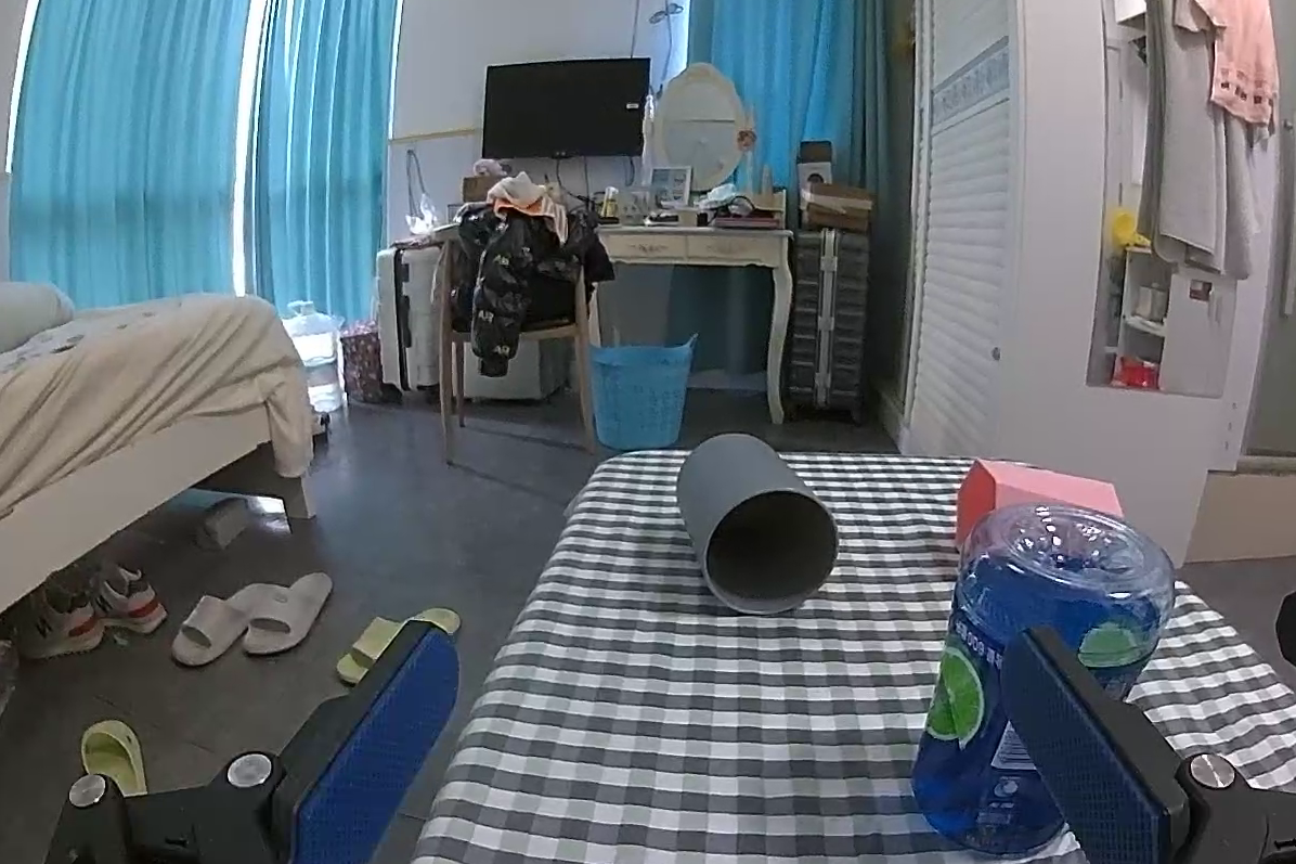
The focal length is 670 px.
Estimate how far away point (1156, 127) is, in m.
1.085
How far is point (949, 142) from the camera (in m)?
1.679
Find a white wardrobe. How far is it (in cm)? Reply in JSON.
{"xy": [981, 185], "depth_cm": 141.6}
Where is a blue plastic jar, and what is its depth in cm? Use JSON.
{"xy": [1000, 614], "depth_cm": 17.0}
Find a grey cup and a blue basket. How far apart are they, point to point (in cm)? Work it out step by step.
Grey cup: pixel (756, 540), depth ≈ 38.9 cm
Blue basket: pixel (642, 391), depth ≈ 207.3 cm
Difference in the image plane ≈ 35.5 cm
Depth difference = 207.3 − 38.9 = 168.4 cm
Straight-line distance = √(difference in the image plane² + depth difference²) = √(35.5² + 168.4²) = 172.1 cm
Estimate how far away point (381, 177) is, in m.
2.806
